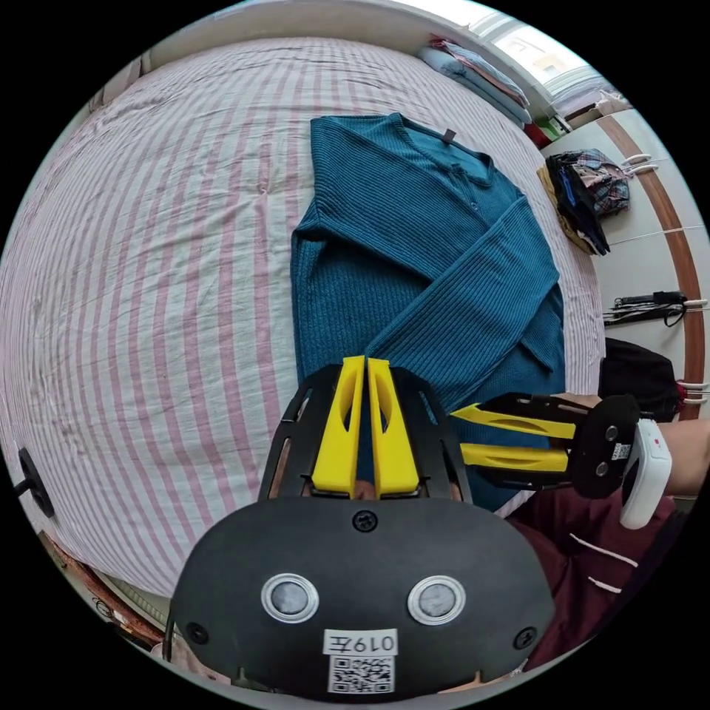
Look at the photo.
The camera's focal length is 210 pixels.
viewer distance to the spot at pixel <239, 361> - 18.6 centimeters
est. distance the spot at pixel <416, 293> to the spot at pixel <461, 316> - 7.0 centimeters
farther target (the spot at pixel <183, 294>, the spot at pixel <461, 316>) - The spot at pixel <461, 316>
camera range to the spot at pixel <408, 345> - 22.7 centimeters
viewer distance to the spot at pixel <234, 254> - 18.4 centimeters
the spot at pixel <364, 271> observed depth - 21.7 centimeters
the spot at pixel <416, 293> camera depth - 22.9 centimeters
